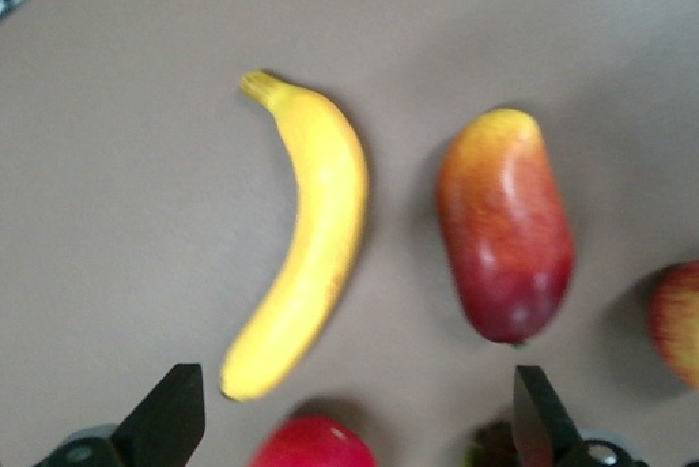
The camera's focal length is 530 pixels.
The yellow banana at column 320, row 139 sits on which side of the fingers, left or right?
left
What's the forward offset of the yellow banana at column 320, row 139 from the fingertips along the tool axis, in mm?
124 mm
